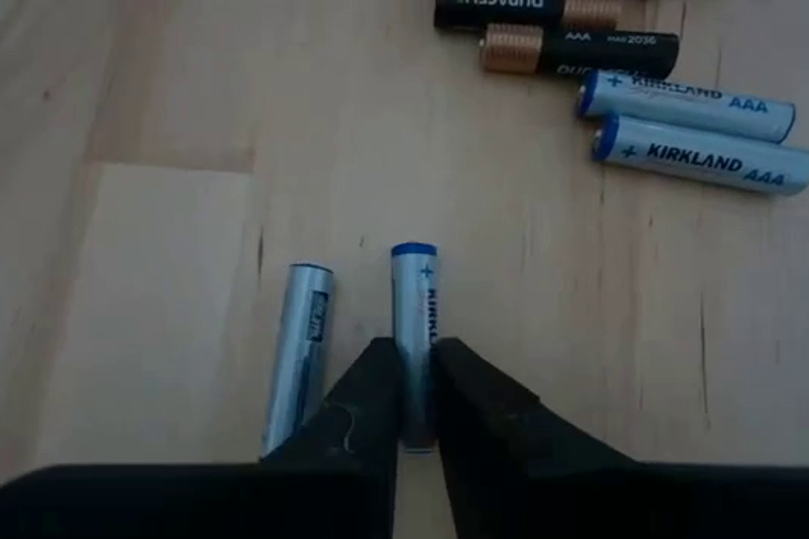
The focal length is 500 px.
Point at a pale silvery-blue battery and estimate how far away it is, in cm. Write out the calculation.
Location: (413, 255)
Edges: (414, 243), (414, 451)
Apparent size = 451 - 243 = 208 px
Physical size ≈ 4.1 cm
Depth = focal length × physical size / apparent size = 500 × 4.1 / 208 = 9.9 cm
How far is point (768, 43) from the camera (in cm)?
11.1
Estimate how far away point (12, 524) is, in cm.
3.7
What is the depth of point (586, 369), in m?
0.105
